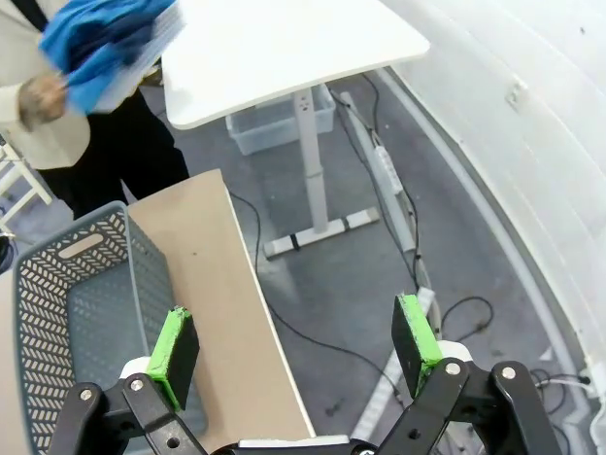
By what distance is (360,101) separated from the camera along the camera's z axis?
1.933 meters

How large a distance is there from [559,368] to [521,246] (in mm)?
522

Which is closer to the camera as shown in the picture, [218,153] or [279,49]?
[279,49]

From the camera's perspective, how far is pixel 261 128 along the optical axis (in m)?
1.638

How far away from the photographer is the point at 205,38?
2.884ft

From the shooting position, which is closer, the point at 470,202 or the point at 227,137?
the point at 470,202

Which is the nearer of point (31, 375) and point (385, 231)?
point (31, 375)

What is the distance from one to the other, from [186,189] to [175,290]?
0.187 m

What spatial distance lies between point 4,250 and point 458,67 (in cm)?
263.6

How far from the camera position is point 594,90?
62.9 centimetres

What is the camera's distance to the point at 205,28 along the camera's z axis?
0.917 metres

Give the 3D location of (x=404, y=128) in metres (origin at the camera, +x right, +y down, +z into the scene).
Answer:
(0.546, -0.532, 1.798)

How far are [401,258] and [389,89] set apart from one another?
1101 mm

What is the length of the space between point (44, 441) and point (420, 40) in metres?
1.045

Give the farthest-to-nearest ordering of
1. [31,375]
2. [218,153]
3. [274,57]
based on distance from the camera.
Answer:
[218,153] → [274,57] → [31,375]

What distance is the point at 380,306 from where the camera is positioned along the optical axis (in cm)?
130.8

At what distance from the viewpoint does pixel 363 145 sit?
1743 millimetres

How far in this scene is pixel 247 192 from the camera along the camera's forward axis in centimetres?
165.5

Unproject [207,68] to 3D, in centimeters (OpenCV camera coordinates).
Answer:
(-23.4, -38.8, 78.1)

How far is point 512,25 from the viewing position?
31.87 inches

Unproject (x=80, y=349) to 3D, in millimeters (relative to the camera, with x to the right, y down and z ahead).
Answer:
(-351, 191, 454)

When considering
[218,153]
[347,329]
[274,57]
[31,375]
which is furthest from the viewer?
[218,153]

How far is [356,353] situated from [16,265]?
1111 millimetres
